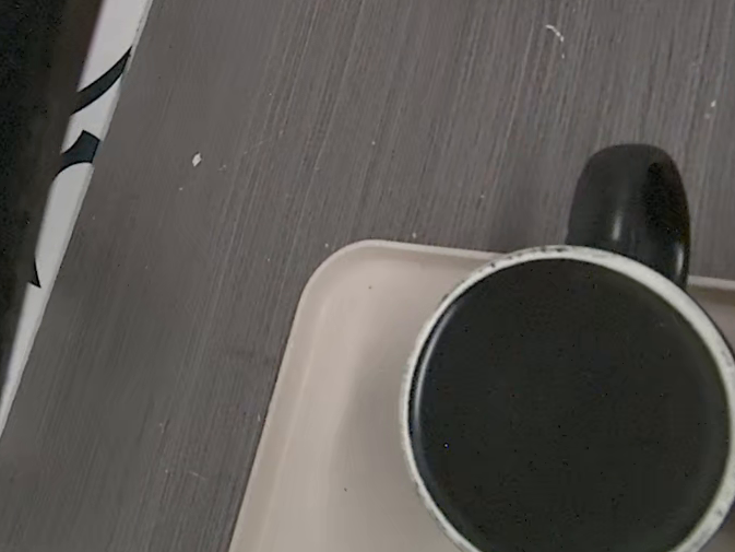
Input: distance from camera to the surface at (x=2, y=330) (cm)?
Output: 7
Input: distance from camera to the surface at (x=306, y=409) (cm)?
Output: 35
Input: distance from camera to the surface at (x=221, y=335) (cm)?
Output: 40
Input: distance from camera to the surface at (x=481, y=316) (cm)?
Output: 22
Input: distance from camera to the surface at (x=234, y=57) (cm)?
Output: 46
